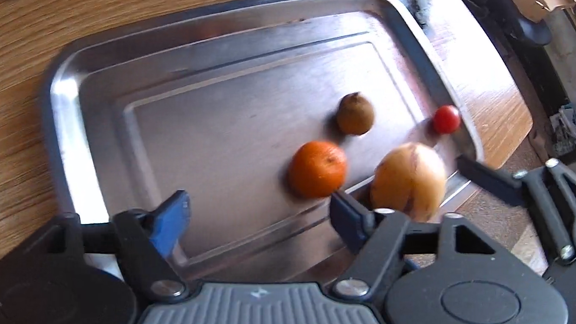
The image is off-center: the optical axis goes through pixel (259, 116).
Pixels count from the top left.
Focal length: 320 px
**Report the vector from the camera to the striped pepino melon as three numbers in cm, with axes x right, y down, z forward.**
(8.1, 3.4, 15.7)

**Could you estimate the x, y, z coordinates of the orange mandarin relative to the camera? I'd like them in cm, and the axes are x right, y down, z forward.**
(3.2, 2.8, 16.9)

